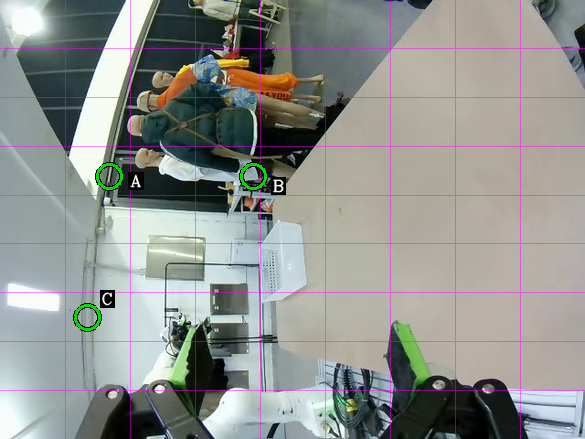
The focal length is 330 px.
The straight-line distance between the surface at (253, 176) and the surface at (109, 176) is 2.72 m.
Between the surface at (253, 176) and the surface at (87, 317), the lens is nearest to the surface at (253, 176).
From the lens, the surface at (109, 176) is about 4.15 m away.
